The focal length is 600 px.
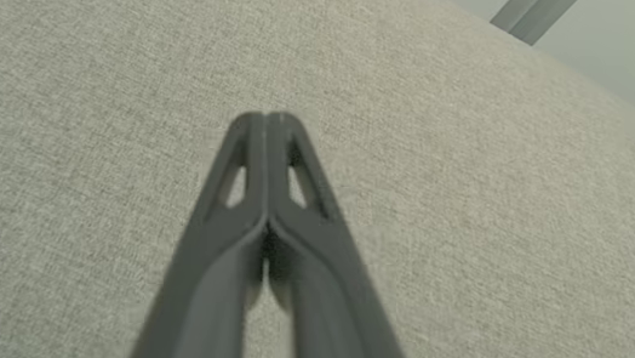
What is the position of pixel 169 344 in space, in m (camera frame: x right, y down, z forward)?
(-0.015, 0.017, 0.063)

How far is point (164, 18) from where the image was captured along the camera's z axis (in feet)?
0.821

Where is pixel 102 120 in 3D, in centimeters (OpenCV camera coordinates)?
(-7.6, -2.1, 20.2)

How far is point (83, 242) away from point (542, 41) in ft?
2.492

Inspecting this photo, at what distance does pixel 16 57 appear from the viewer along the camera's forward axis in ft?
0.649

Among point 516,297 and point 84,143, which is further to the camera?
point 516,297

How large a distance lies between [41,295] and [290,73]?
0.152 m

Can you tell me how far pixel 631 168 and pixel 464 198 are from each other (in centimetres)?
17.3

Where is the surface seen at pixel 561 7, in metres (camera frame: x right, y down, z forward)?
(0.314, -0.222, 0.769)

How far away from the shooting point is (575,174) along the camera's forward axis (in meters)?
0.346

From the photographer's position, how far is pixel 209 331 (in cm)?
6.7

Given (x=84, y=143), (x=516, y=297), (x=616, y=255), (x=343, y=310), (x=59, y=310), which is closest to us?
(x=343, y=310)

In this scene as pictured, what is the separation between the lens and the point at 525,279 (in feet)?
0.877

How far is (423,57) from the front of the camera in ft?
1.141

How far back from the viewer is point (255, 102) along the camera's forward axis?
0.245 meters

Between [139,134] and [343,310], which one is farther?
[139,134]

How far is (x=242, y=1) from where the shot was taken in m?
0.290

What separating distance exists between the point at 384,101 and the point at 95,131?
0.150 metres

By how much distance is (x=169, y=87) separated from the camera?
0.227 m

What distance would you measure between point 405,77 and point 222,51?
0.364 feet

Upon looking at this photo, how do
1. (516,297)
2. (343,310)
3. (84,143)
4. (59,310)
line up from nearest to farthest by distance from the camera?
1. (343,310)
2. (59,310)
3. (84,143)
4. (516,297)

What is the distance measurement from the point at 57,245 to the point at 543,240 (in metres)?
0.217

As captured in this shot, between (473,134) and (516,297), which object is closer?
(516,297)
